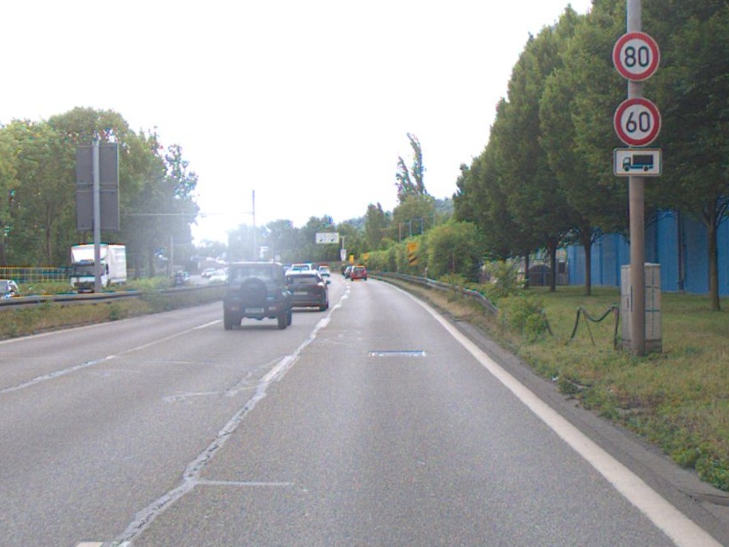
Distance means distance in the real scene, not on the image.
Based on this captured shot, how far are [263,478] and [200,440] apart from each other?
2264mm

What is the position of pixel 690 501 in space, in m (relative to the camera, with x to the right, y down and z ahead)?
(2.25, 1.50, 9.76)

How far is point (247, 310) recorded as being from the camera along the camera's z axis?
119ft

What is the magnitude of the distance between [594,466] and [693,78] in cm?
1780

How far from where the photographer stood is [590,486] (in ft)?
33.8

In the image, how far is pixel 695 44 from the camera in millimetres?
27513

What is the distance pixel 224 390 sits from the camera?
18767 millimetres

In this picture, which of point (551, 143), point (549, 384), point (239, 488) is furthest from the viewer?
point (551, 143)

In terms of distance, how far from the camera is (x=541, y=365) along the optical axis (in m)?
23.1

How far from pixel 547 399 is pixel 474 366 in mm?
5896

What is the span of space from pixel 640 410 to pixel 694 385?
2.17 metres

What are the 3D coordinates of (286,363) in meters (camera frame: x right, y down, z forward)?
(-1.34, 1.47, 24.48)

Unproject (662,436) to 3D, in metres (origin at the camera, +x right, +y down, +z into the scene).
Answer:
(2.83, 1.47, 13.39)

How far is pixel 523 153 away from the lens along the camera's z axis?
65.8 metres

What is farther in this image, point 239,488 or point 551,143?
point 551,143

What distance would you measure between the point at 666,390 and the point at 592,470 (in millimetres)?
6391

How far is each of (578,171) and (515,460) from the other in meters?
42.7

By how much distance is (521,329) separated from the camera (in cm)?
2975

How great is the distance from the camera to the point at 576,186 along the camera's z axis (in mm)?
55668

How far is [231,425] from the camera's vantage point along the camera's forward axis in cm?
1439

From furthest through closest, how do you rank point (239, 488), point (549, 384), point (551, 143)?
point (551, 143)
point (549, 384)
point (239, 488)
